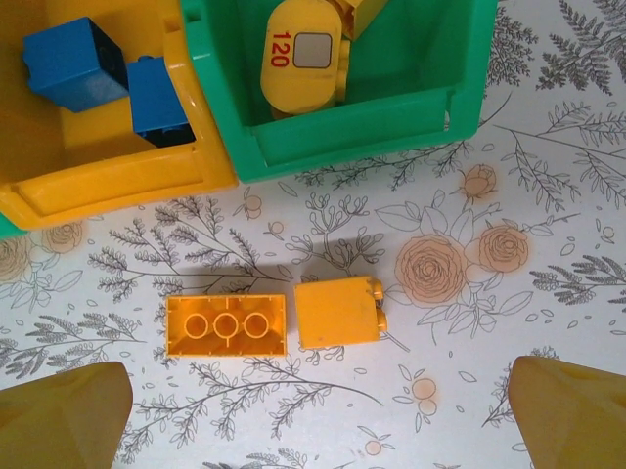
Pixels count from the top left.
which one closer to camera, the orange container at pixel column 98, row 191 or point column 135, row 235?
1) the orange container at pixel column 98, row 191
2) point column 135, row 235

1)

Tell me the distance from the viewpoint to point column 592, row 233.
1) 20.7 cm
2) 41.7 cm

1)

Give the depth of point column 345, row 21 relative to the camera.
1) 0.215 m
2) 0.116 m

1)

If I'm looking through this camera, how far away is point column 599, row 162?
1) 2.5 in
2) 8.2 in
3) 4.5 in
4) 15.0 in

2)

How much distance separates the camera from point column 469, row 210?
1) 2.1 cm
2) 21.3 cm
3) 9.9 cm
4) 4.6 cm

2)

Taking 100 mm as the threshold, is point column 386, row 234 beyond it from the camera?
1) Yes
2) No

1)

